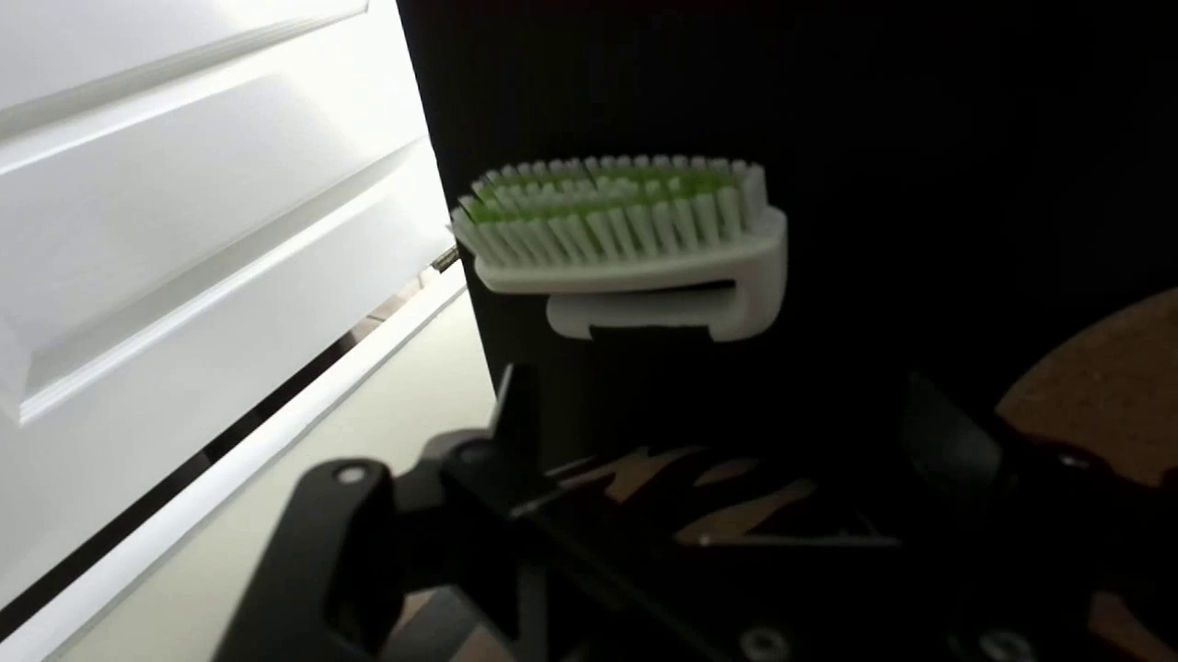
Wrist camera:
The physical width of the white plastic brush comes out to 5.9 centimeters.
The actual length of the white plastic brush is close to 10.3 centimeters.
The estimated depth of the white plastic brush from the camera is 19.7 centimeters.
